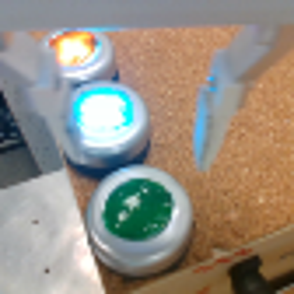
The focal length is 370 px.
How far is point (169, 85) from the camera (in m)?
0.335
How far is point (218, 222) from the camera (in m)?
0.262
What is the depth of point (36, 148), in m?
1.563
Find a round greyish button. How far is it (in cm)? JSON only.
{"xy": [138, 218], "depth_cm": 22.2}
